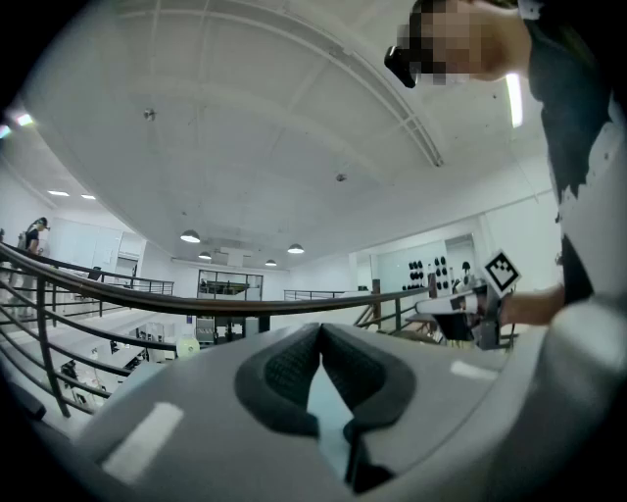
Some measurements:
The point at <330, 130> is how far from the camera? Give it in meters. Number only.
2.26

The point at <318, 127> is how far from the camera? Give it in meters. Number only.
2.19

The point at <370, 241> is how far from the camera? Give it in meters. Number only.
3.94

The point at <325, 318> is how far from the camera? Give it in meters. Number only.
2.94

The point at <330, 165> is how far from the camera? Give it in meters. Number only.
3.04

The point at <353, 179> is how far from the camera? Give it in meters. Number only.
3.48

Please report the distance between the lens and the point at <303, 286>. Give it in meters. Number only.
7.07

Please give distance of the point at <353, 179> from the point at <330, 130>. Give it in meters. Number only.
1.44

